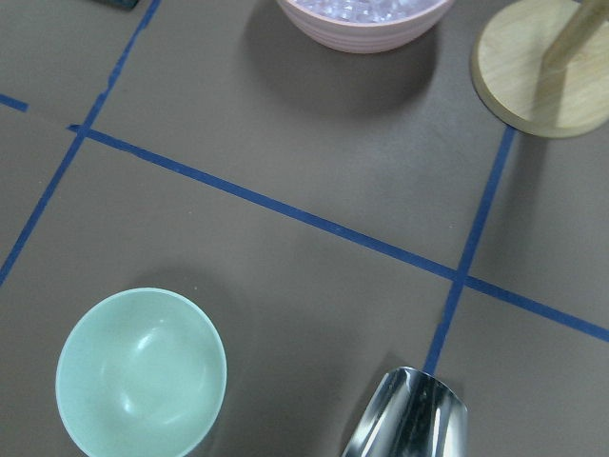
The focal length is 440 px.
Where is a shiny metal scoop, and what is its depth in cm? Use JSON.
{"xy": [415, 418], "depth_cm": 35.5}
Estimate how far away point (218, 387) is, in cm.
35.6
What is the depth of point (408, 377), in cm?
37.0
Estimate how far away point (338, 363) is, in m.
0.39
